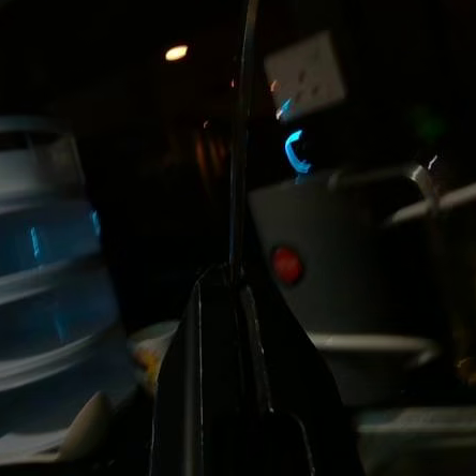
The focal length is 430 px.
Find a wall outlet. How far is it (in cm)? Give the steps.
Location: (306, 73)
Opposite edges: (270, 87), (339, 66)
Apparent size = √((339 − 270)² + (87 − 66)²) = 72 px
True size ≈ 8.1 cm
Depth = focal length × true size ÷ apparent size = 430 × 8.1 ÷ 72 = 48.4 cm
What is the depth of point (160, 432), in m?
0.065
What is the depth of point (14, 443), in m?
0.495
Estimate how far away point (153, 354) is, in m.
0.545
